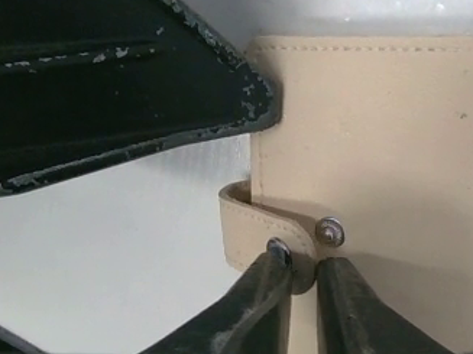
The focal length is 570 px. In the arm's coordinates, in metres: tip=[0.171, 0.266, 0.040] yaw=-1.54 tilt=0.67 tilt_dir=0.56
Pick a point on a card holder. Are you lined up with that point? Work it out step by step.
Card holder: at (410, 158)
Spot straight below the gripper: (322, 247)
Offset right in the image ≈ 0.024 m
Offset up in the image ≈ 0.027 m
Image right, in the arm's axes = (cos(yaw), sin(yaw)) = (cos(-1.54), sin(-1.54)) = (0.031, -1.000)
Image up, in the arm's axes = (-sin(yaw), cos(yaw)) = (1.000, 0.031)
Move = offset right × image right + offset up × image up = 0.024 × (0.031, -1.000) + 0.027 × (1.000, 0.031) = (0.028, -0.023) m
Goal = tip + move = (0.171, 0.266) + (0.028, -0.023) = (0.199, 0.243) m
Distance to move = √(0.028² + (-0.023)²) = 0.036 m
Lined up (within 0.02 m)? 0.036 ≥ 0.02, so no
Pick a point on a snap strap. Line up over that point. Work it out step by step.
Snap strap: at (250, 233)
Spot straight below the gripper: (322, 247)
Offset right in the image ≈ -0.021 m
Offset up in the image ≈ 0.002 m
Image right, in the arm's axes = (cos(yaw), sin(yaw)) = (cos(-1.54), sin(-1.54)) = (0.031, -1.000)
Image up, in the arm's axes = (-sin(yaw), cos(yaw)) = (1.000, 0.031)
Move = offset right × image right + offset up × image up = -0.021 × (0.031, -1.000) + 0.002 × (1.000, 0.031) = (0.001, 0.021) m
Goal = tip + move = (0.171, 0.266) + (0.001, 0.021) = (0.172, 0.287) m
Distance to move = √(0.001² + 0.021²) = 0.021 m
Lined up before moving (within 0.02 m)? 0.021 ≥ 0.02, so no
